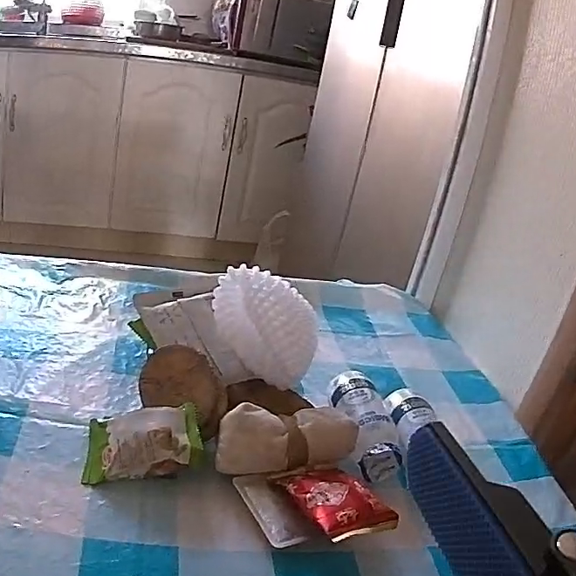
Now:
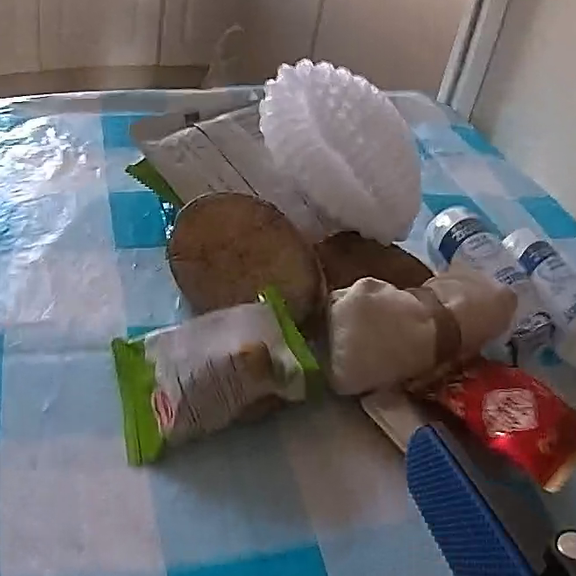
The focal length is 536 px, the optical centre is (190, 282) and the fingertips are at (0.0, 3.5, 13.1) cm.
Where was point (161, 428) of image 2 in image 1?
[104, 468]
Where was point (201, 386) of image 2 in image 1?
[129, 446]
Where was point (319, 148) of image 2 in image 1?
[244, 323]
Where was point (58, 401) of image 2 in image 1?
[51, 445]
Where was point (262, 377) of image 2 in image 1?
[166, 448]
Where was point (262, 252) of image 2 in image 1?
[190, 383]
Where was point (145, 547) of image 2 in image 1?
[75, 525]
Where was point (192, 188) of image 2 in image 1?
[165, 341]
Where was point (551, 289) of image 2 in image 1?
[409, 430]
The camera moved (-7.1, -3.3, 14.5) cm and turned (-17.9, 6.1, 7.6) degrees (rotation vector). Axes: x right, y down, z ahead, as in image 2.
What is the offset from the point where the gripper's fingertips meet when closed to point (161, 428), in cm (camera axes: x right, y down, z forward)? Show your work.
Match in image 1: (104, 468)
Lens distortion: too large to triangulate
Estimated depth ≈ 19.7 cm
Right of the camera = (x − centre x) × depth / focal length = (161 − 190) × 19.7 / 536 = -1.1 cm
Down from the camera = (y − centre y) × depth / focal length = (428 − 282) × 19.7 / 536 = 5.4 cm
From the fingertips = (right, down, depth) − fingertips = (-1.1, 5.4, 19.7) − (0.0, 3.5, 13.1) = (-1.1, 1.9, 6.6) cm
Would closing now pinch that exact spot? no
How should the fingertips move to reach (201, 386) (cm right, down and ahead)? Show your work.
Match in image 1: (129, 446)
Lens distortion: small
With the camera's turn undone = (129, 446) rotated by (17.9, -6.1, -7.6) degrees = (85, 285)
Parallax in x = 85 − 201 = -116 px
Pixels from centre = 85 − 190 = -105 px
Depth = (focal length × move right − pixels from centre × move ahead) / parallax = (536 × (-7.1) − (-105) × 14.5) / (-116) = (-3805.6 − (-1522.5)) / (-116) = -2283.1 / (-116) = 19.7 cm
Right of the camera = (x − centre x) × depth / focal length = (201 − 190) × 19.7 / 536 = 0.4 cm
Down from the camera = (y − centre y) × depth / focal length = (386 − 282) × 19.7 / 536 = 3.8 cm
From the fingertips = (right, down, depth) − fingertips = (0.4, 3.8, 19.7) − (0.0, 3.5, 13.1) = (0.4, 0.3, 6.6) cm
Would closing now pinch that exact spot? no
